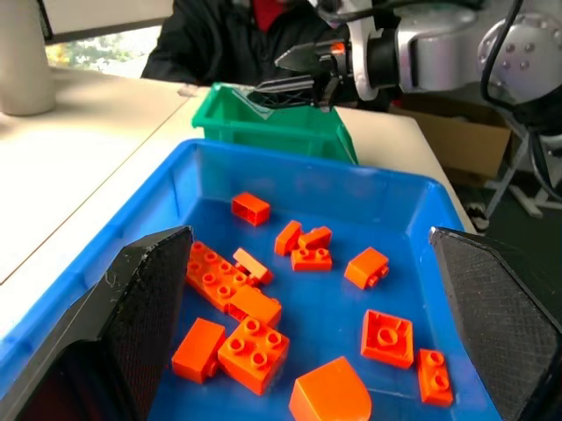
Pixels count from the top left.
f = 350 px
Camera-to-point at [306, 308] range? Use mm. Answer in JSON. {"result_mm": 245}
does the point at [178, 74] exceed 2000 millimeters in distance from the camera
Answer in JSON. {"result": false}
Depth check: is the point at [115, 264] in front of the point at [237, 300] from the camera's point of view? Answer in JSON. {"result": true}
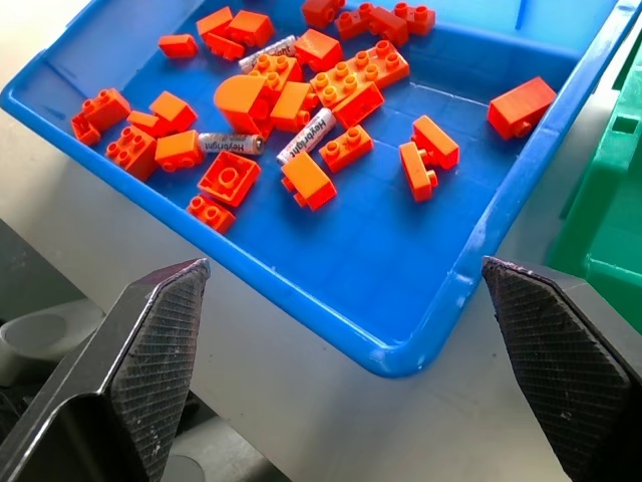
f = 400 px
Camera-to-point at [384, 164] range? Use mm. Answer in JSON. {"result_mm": 236}
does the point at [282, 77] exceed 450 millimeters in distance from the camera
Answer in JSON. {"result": false}
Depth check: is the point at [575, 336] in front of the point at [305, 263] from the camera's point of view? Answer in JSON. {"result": true}
